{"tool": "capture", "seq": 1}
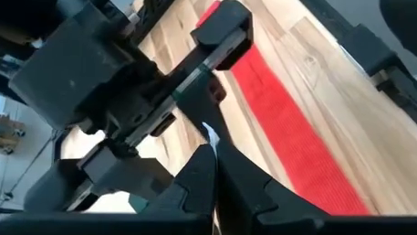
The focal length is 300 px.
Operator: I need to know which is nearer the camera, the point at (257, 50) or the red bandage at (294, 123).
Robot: red bandage at (294, 123)
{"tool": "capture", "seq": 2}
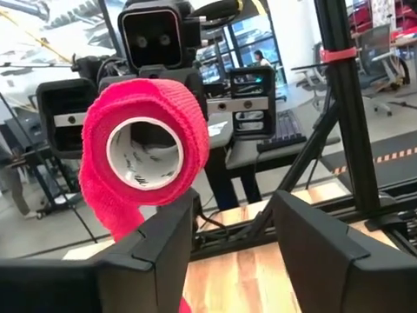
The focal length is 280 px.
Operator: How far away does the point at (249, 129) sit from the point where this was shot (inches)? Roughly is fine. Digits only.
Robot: 9
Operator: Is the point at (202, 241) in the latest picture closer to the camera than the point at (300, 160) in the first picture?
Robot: No.
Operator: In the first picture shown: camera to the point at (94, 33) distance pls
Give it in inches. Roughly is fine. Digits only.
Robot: 6
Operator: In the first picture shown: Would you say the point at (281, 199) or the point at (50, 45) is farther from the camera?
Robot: point at (50, 45)
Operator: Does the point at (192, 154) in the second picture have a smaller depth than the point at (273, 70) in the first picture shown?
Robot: Yes.
